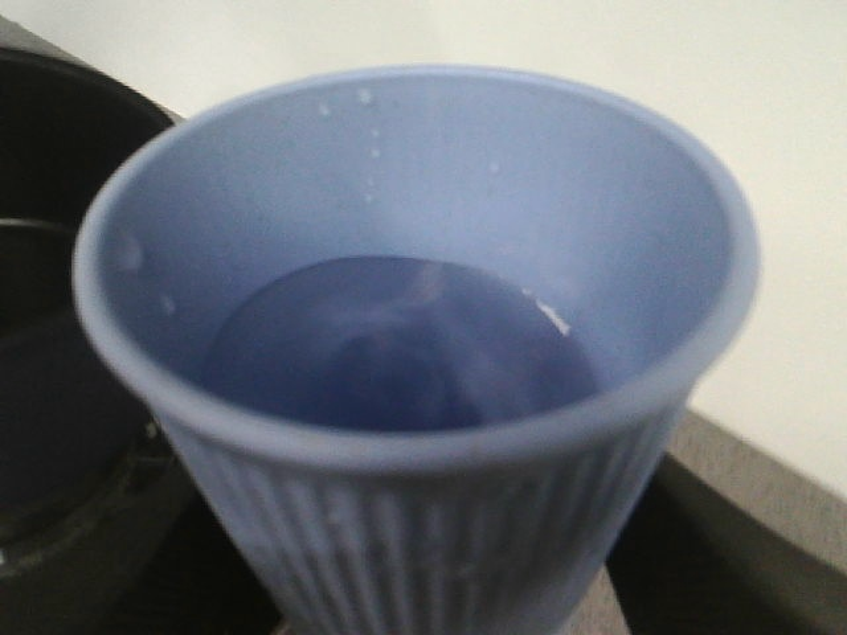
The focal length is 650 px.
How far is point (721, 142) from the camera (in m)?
0.344
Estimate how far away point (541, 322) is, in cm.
12.4
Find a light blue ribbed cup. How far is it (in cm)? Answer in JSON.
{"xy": [548, 184], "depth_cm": 11.0}
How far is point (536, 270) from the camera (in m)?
0.120
